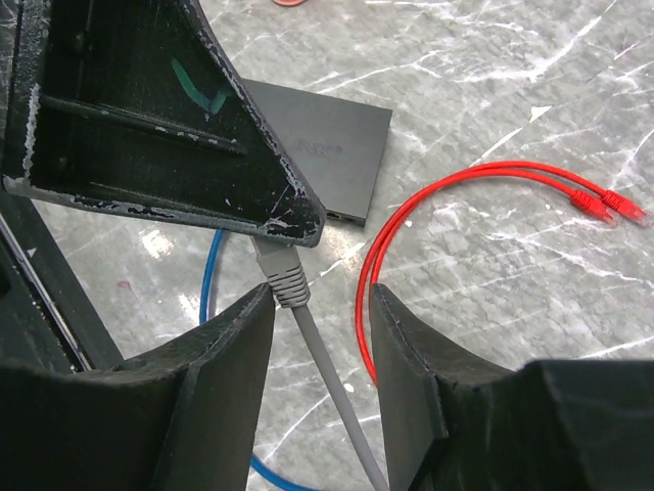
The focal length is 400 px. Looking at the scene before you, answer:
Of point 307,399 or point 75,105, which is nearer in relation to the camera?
point 75,105

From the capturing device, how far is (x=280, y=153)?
0.394ft

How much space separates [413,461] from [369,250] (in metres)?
0.266

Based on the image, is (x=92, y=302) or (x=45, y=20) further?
(x=92, y=302)

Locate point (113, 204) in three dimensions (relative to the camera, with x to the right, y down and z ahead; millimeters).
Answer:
(-58, -10, 106)

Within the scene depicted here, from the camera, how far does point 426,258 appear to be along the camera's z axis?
1.103 feet

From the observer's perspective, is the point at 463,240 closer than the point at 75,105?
No

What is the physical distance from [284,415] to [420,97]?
299 mm

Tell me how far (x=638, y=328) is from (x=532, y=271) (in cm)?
9.2

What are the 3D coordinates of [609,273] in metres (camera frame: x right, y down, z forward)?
(0.228, 0.025, 0.330)

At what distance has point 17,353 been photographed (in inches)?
12.76

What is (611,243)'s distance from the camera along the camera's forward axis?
336 millimetres

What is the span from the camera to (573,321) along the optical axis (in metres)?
0.322

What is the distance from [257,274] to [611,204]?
30.4cm

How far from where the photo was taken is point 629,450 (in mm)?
30

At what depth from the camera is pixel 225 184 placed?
0.118 meters

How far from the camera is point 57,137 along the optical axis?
0.325 ft

